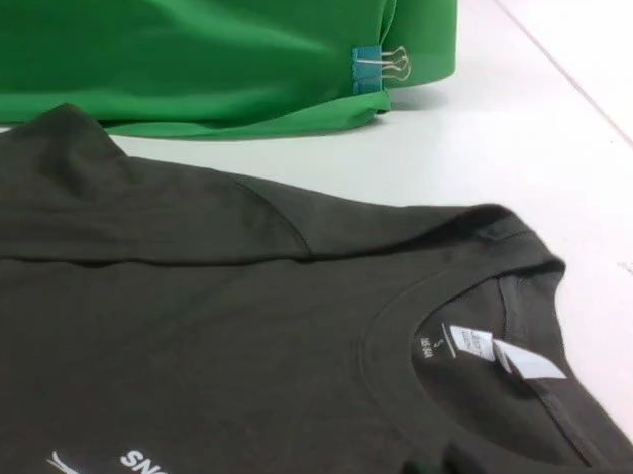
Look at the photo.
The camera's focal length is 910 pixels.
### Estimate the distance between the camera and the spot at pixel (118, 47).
65.8 centimetres, roughly.

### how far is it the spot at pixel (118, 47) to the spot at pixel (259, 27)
I get 10.3 centimetres.

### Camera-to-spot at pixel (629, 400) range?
Estimated at 41.5 centimetres.

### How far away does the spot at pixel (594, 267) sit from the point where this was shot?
Depth: 51.9 centimetres.

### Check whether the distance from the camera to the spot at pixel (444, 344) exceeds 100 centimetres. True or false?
False

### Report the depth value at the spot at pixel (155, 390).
Approximately 39.8 centimetres.

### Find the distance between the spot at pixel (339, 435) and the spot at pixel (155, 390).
It's about 8.4 centimetres.

